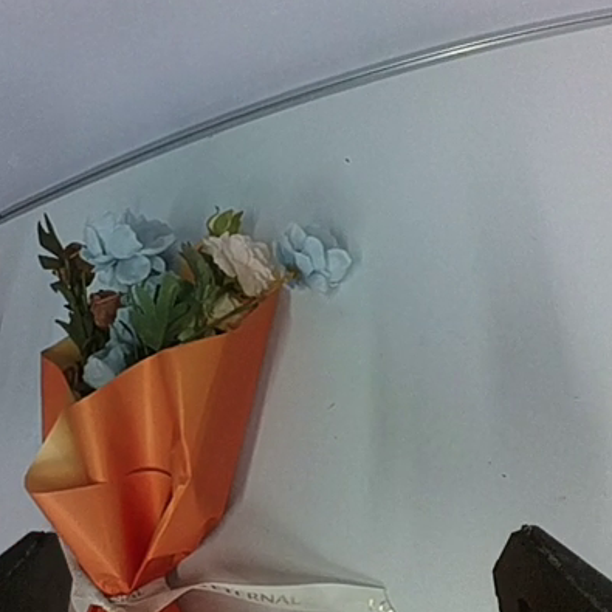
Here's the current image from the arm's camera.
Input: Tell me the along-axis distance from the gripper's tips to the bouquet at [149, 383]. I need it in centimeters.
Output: 21.1 centimeters
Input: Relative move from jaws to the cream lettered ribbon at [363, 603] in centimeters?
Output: right 5.2 centimeters, down 23.1 centimeters, forward 12.7 centimeters
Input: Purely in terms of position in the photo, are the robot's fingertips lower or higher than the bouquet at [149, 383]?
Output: lower
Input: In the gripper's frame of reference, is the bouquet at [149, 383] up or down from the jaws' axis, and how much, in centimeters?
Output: down 10.8 centimeters
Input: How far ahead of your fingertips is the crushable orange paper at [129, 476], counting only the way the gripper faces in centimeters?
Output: 18.6 centimeters
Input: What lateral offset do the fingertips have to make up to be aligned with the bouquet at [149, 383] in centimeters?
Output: left 8.6 centimeters
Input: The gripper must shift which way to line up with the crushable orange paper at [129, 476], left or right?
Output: left
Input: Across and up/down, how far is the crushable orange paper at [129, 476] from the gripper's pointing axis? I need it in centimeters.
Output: left 10.4 centimeters, down 16.8 centimeters
